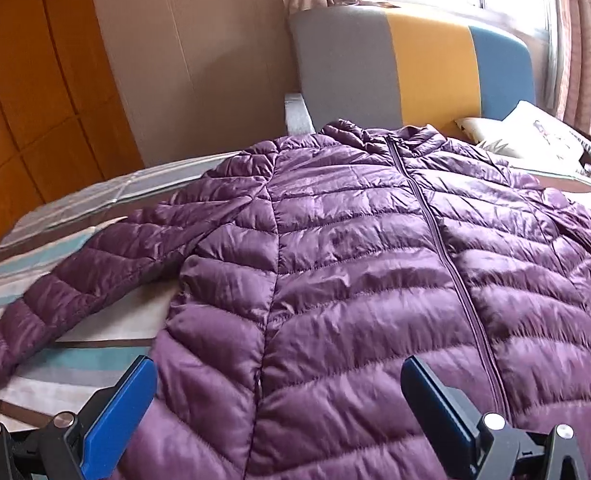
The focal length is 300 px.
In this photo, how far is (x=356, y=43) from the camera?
920 millimetres

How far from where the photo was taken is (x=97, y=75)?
3.548 ft

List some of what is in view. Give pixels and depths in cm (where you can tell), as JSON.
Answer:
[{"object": "white pillow", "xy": [527, 132]}, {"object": "headboard", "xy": [412, 66], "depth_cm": 93.7}, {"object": "purple puffer jacket", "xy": [373, 291], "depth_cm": 19.9}]

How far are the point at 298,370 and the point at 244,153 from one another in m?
0.32

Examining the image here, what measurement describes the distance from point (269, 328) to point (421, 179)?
0.854ft

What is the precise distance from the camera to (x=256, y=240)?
259 millimetres

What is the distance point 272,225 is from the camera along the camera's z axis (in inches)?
10.88

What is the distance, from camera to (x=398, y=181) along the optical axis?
0.32 m

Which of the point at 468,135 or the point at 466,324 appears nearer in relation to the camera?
the point at 466,324

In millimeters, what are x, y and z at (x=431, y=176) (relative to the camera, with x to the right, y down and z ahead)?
(170, -83, 335)

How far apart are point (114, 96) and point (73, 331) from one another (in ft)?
5.09

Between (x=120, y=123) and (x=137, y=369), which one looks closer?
(x=137, y=369)

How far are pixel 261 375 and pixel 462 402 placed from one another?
0.390 feet

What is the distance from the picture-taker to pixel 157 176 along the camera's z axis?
0.50 m

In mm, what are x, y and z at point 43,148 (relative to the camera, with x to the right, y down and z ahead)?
(-956, -393, 784)

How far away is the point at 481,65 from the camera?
892 millimetres

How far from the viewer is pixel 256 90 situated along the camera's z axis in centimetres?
133.2

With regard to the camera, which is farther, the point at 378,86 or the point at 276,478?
the point at 378,86
